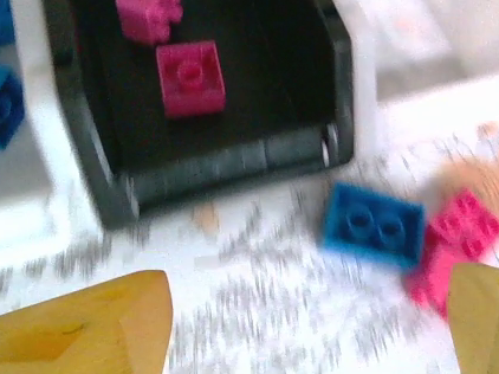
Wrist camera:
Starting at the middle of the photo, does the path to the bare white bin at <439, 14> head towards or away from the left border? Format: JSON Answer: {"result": "away from"}
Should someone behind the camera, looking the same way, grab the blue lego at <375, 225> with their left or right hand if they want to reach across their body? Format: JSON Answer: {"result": "left"}
